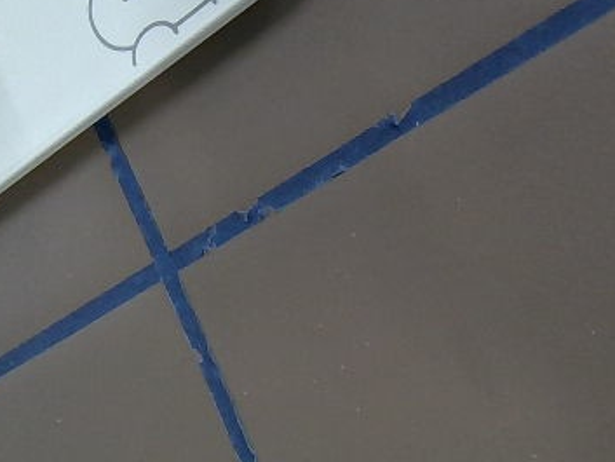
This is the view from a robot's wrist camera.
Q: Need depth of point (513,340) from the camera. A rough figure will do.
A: 30 cm
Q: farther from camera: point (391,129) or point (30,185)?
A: point (30,185)
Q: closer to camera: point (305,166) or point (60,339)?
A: point (305,166)
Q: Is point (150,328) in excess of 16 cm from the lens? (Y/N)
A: Y
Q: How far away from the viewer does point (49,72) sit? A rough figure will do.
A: 41 cm
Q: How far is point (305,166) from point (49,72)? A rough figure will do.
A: 15 cm
